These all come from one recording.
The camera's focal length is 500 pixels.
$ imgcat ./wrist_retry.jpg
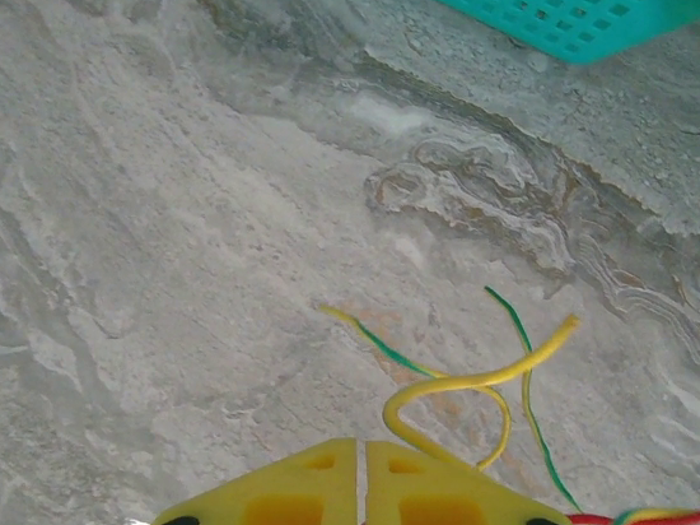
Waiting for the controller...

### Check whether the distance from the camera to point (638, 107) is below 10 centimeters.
no

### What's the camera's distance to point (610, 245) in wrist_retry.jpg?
23.7 centimeters

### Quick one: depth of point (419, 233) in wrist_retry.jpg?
23.0 centimeters

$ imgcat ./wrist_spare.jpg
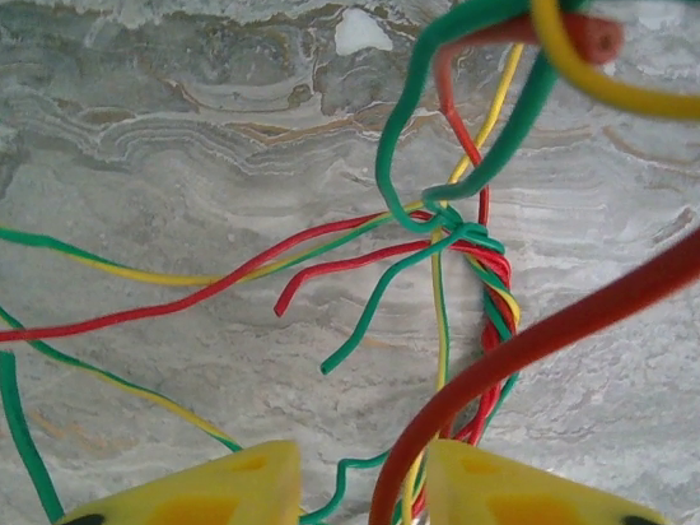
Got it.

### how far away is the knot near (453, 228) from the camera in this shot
18.2 centimeters

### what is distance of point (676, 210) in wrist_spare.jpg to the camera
20.5 centimeters

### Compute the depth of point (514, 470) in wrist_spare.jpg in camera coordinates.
7.5 centimeters

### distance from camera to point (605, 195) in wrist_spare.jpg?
19.9 centimeters

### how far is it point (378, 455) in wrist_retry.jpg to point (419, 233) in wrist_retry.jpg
15.8 centimeters

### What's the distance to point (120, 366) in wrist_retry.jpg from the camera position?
21.2 centimeters

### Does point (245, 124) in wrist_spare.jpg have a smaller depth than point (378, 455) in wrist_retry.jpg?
no

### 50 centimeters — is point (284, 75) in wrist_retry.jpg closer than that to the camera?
yes

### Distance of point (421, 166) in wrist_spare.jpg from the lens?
18.6 centimeters

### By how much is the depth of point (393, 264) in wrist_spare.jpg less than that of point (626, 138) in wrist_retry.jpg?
6.6 centimeters

